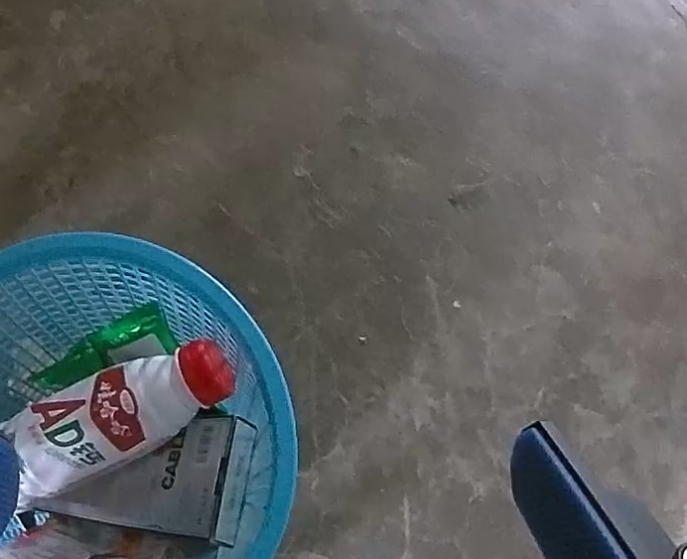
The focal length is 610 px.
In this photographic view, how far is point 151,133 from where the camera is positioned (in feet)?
1.994

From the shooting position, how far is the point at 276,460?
0.990 ft

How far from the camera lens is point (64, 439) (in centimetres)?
32.8

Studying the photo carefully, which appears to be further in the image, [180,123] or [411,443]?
[180,123]

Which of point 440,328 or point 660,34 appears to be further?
point 660,34

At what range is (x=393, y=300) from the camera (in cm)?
55.7

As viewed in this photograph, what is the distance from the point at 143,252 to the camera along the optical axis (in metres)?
0.329

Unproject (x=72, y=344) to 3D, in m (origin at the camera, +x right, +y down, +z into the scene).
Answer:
(-0.196, 0.048, 0.415)

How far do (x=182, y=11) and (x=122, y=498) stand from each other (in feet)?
1.884

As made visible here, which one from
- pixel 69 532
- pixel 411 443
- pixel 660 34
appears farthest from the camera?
pixel 660 34

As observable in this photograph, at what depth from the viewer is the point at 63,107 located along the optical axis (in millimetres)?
615

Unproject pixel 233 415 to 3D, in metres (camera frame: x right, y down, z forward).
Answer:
(-0.066, 0.084, 0.366)

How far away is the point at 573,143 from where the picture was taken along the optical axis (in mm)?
640

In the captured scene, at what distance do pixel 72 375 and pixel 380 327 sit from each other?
0.270 m

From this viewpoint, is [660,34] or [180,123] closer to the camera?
[180,123]

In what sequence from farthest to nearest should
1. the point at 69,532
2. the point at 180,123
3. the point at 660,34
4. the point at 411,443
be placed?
the point at 660,34 > the point at 180,123 > the point at 411,443 > the point at 69,532

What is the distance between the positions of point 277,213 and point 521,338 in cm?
25.9

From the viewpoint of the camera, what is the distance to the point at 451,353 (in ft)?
1.776

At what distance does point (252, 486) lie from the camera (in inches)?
12.93

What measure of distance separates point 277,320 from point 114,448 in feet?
0.758

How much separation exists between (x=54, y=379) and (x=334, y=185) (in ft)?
1.071

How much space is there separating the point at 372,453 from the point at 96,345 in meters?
0.246

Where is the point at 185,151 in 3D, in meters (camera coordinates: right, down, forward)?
(-0.160, -0.131, 0.602)
